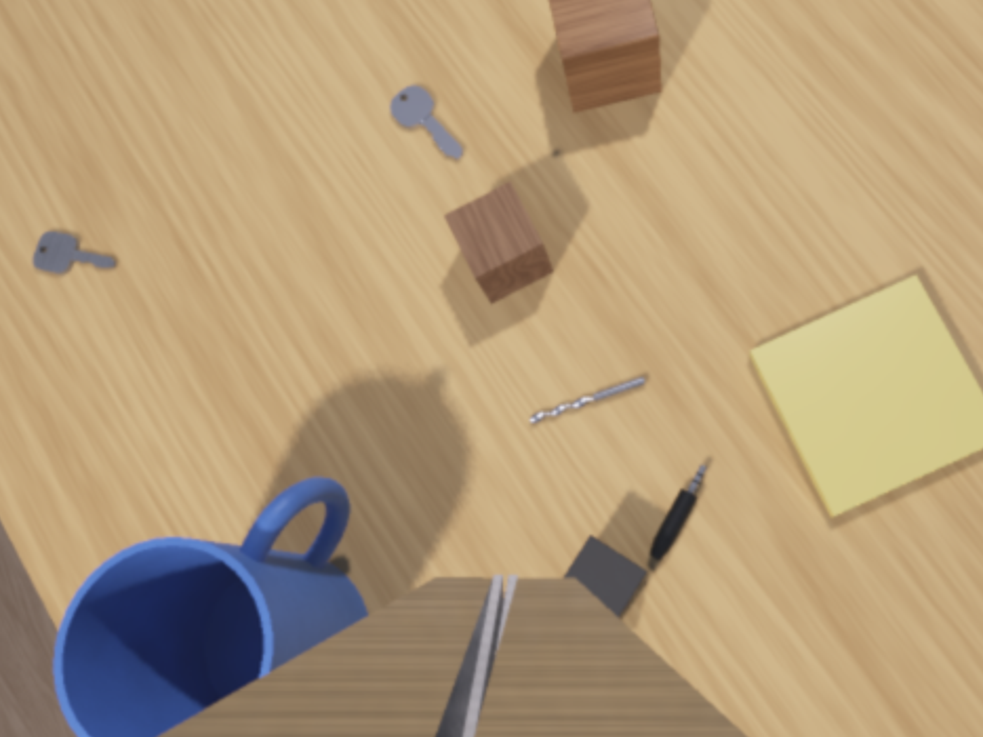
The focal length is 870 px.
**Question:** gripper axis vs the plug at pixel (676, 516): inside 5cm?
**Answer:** No

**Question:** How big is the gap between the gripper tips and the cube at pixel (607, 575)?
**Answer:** About 25.0cm

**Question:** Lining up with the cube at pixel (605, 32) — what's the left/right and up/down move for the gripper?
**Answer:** Right by 1.7cm, then up by 8.0cm

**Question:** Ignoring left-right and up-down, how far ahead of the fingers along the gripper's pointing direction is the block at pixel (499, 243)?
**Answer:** About 29.5cm

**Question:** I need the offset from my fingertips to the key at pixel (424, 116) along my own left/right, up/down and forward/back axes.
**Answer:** Left by 7.2cm, then up by 4.4cm, then forward by 37.0cm

